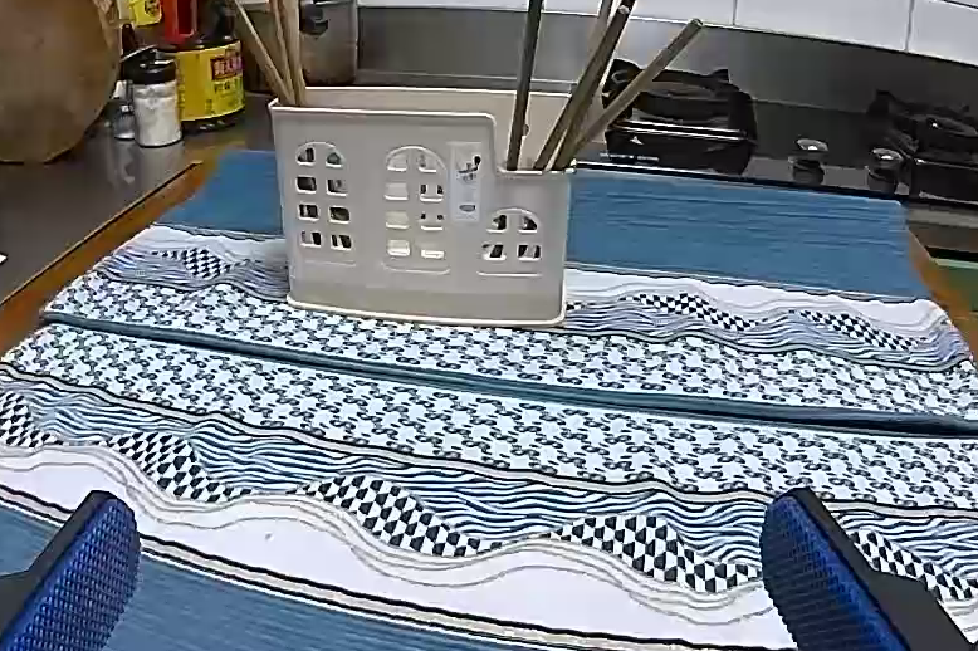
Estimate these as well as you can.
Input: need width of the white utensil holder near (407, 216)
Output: 7.4 inches
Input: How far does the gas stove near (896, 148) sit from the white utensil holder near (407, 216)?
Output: 32.2 inches
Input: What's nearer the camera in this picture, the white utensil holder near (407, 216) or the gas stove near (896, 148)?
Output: the white utensil holder
